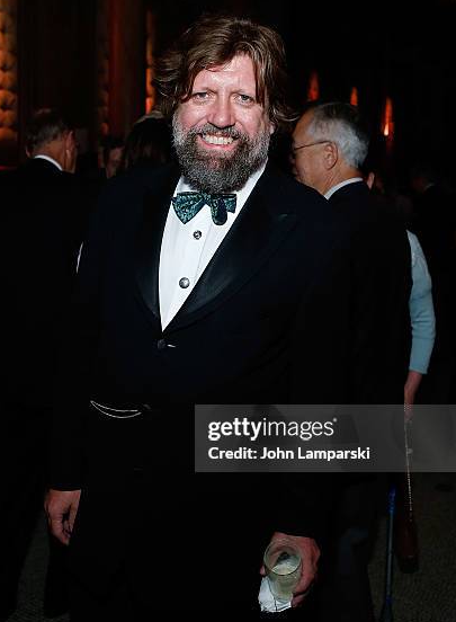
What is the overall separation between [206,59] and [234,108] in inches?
4.9

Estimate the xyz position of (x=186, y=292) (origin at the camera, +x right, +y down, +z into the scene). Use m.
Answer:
(-0.09, -0.04, 1.74)

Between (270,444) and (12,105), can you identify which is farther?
(12,105)

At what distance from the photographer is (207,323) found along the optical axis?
1695 millimetres

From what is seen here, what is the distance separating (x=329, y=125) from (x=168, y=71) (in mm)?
1078

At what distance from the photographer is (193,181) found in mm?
1789

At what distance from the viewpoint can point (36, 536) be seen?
382 centimetres

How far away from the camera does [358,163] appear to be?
2.87 meters

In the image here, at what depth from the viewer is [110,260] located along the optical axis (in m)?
1.84

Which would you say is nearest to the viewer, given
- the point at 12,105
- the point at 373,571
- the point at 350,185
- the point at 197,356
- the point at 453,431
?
the point at 197,356

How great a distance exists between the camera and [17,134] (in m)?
8.07

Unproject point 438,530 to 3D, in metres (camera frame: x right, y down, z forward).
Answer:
(1.06, 1.10, 4.02)

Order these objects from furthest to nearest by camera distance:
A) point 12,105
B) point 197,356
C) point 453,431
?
point 12,105
point 453,431
point 197,356

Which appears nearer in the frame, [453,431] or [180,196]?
[180,196]

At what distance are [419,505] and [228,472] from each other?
9.49 ft

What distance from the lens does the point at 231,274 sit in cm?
170

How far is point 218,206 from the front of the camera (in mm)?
1776

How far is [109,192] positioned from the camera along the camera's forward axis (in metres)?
1.91

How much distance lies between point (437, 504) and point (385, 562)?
3.76ft

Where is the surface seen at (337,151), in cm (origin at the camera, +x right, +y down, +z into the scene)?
(39, -57, 285)

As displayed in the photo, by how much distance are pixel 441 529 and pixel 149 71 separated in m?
9.44

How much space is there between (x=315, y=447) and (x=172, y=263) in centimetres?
52

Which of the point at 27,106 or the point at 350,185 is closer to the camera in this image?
the point at 350,185
